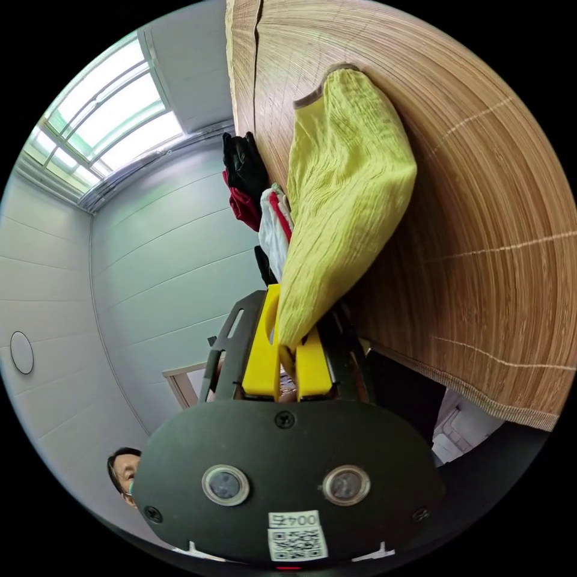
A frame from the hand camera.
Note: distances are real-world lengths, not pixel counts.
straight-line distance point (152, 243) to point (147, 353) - 1.54 m
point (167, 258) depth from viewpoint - 1.85 m
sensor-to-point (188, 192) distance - 1.88 m
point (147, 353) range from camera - 1.80 m
